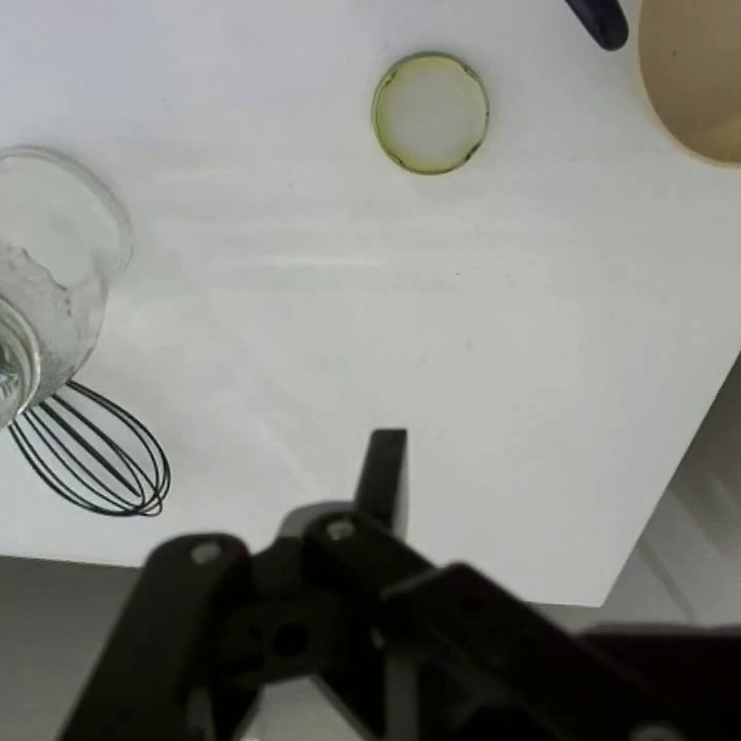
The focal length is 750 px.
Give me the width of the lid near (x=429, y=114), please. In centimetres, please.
Around 7 cm across.

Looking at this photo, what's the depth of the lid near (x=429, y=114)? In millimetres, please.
The camera is 432 mm from the lid near (x=429, y=114).

